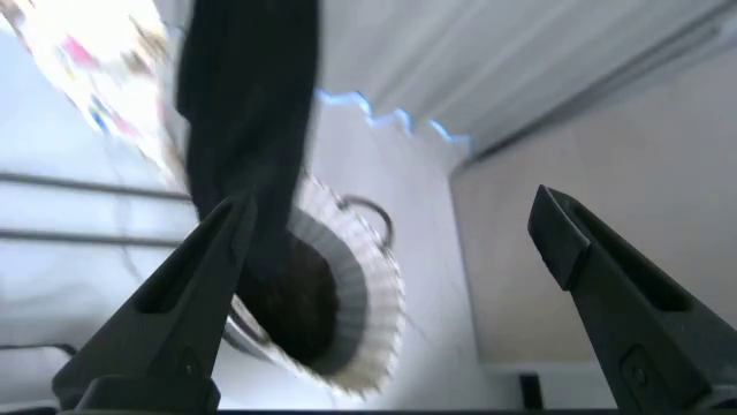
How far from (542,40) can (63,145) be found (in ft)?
4.806

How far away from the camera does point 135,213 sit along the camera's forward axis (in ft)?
3.421

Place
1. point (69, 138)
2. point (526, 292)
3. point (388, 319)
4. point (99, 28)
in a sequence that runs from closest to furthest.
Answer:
1. point (99, 28)
2. point (388, 319)
3. point (69, 138)
4. point (526, 292)

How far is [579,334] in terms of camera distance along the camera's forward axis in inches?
45.74

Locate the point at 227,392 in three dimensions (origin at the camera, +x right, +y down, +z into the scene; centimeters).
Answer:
(-37.1, 49.1, 99.2)

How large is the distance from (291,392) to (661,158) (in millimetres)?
1248

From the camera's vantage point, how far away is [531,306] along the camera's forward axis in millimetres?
1296

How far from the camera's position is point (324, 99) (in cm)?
146.6

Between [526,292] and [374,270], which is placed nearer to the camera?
[374,270]

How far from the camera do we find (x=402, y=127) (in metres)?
1.623

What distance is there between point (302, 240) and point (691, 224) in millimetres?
1044

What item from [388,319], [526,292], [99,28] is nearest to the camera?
[99,28]

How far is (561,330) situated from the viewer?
1.209 meters

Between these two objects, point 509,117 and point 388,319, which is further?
point 509,117

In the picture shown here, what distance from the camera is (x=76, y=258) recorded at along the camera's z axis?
0.947 m

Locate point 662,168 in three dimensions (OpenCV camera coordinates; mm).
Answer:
(837, -112, 1044)

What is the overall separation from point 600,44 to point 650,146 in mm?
361

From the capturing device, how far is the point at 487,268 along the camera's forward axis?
1448 millimetres

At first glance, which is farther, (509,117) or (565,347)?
(509,117)

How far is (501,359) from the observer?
1369 mm

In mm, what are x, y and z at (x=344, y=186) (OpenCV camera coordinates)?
(-79, -83, 1397)

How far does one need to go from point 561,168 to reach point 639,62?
0.386 metres

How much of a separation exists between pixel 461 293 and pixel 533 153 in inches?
23.51
